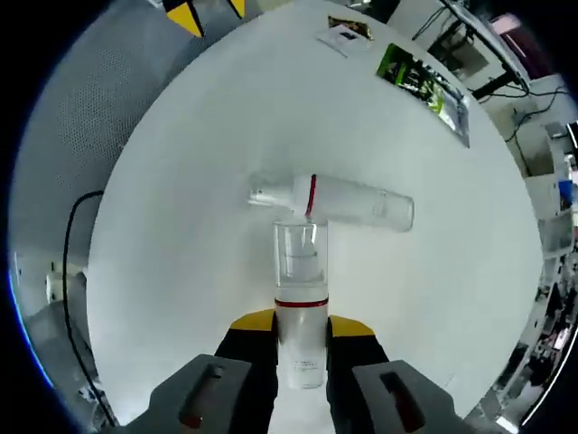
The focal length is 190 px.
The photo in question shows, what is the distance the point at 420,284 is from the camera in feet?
0.524

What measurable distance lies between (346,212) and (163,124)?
18.7 centimetres

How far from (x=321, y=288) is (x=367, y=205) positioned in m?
0.065

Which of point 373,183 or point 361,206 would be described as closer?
point 361,206

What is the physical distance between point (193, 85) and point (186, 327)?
237mm

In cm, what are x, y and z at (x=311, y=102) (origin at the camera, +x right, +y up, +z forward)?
(0.9, 11.1, 14.5)

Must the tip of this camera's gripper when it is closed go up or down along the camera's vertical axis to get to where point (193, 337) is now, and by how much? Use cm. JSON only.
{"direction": "down", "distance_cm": 4.7}

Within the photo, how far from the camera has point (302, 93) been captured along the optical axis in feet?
0.472

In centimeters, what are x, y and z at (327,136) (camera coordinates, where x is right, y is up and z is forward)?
(2.2, 7.6, 14.7)

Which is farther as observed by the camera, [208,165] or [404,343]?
[404,343]

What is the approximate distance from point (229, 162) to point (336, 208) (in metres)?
0.090

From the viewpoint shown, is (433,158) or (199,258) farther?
(433,158)

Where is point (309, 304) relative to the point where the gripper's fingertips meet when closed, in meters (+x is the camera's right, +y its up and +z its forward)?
(-0.008, 0.018, -0.041)

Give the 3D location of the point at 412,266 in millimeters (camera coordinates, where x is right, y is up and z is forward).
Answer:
(105, -37, 158)

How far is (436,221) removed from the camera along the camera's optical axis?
161 mm

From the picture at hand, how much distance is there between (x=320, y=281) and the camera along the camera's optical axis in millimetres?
89

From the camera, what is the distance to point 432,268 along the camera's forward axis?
161 mm

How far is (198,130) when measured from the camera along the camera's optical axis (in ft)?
0.440

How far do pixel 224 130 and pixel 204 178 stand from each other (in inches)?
1.74

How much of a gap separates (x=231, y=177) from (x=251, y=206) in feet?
0.093

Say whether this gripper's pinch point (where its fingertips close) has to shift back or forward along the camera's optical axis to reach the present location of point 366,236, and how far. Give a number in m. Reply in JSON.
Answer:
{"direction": "forward", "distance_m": 0.024}

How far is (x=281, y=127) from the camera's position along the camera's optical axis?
14.2 cm

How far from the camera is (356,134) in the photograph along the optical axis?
0.492 feet

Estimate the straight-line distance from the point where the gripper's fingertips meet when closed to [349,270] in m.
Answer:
0.041

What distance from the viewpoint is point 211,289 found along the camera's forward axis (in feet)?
0.451
